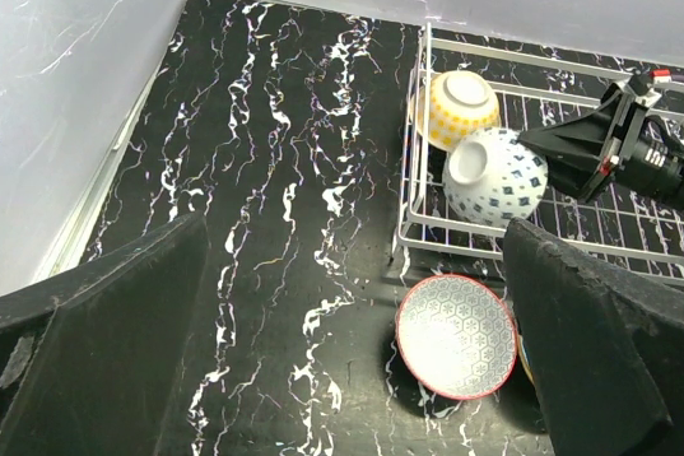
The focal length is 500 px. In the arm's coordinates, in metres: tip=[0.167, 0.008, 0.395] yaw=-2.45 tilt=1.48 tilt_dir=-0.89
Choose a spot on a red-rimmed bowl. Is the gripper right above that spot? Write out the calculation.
Red-rimmed bowl: pixel (455, 326)
Spot straight below the gripper: (294, 414)
Offset right in the picture ≈ 0.156 m
Offset up in the picture ≈ 0.084 m
Picture right, in the arm's axes = (cos(yaw), sin(yaw)) = (cos(-2.45), sin(-2.45)) = (-0.770, -0.638)
Picture up, in the arm's axes = (-sin(yaw), cos(yaw)) = (0.638, -0.770)
Move = offset right × picture right + offset up × picture up = 0.156 × (-0.770, -0.638) + 0.084 × (0.638, -0.770) = (-0.067, -0.164) m
New position = tip + move = (0.167, 0.008) + (-0.067, -0.164) = (0.100, -0.156) m
Length of the move = √((-0.067)² + (-0.164)²) = 0.177 m
Lined up (within 0.02 m)? 0.177 ≥ 0.02, so no
